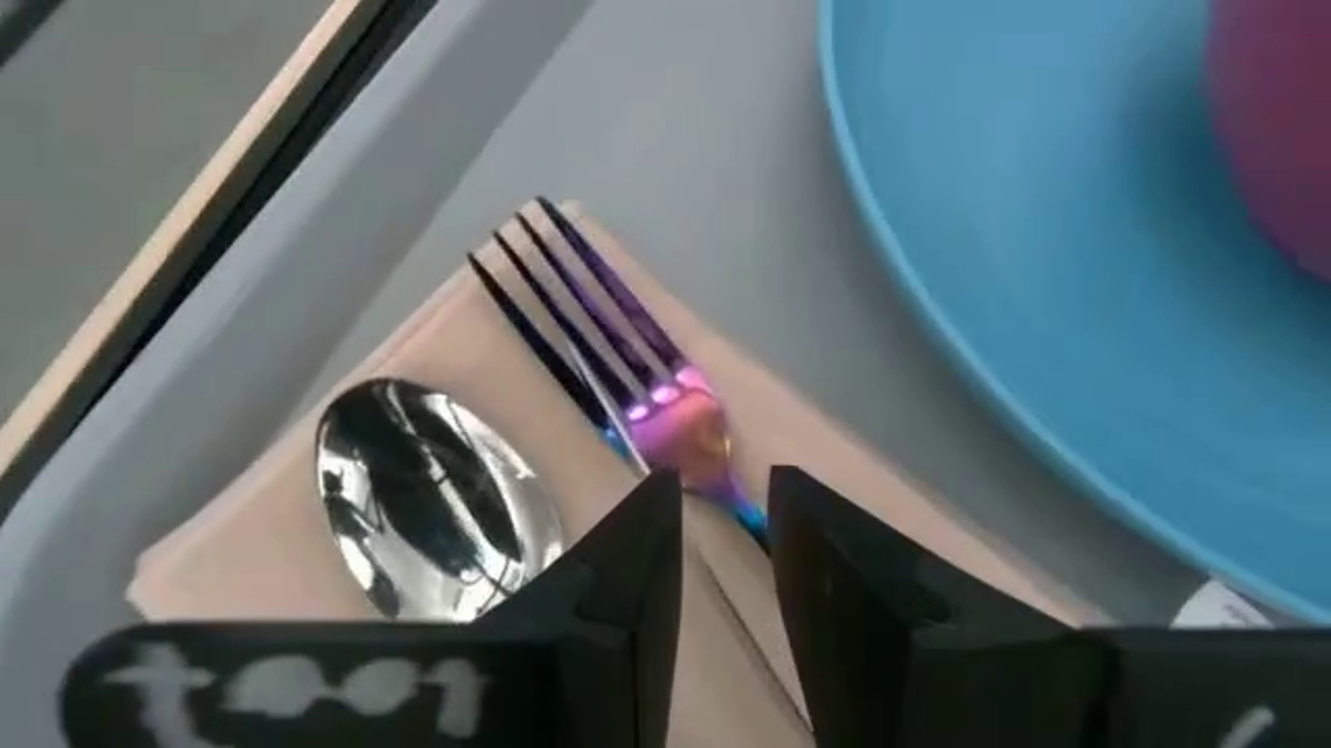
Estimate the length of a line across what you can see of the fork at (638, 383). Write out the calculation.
True size ≈ 2.5 cm
Endpoints: (592, 423), (679, 348)
Size in the image = sqrt((679 - 592)^2 + (423 - 348)^2) = 115 px
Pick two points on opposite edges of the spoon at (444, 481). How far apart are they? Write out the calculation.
True size ≈ 3.7 cm
Endpoints: (344, 554), (502, 439)
Size in the image = sqrt((502 - 344)^2 + (554 - 439)^2) = 195 px
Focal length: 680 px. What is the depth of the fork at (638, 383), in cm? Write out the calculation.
Depth = focal length * true size / size in the image = 680 * 2.5 / 115 = 14.8 cm
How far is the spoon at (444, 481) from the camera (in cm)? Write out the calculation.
Depth = focal length * true size / size in the image = 680 * 3.7 / 195 = 12.9 cm
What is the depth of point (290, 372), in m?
0.140
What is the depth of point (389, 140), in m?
0.153
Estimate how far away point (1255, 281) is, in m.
0.161
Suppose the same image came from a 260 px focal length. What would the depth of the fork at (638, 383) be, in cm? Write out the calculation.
Depth = focal length * true size / size in the image = 260 * 2.5 / 115 = 5.7 cm
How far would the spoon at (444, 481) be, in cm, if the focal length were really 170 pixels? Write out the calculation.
Depth = focal length * true size / size in the image = 170 * 3.7 / 195 = 3.2 cm
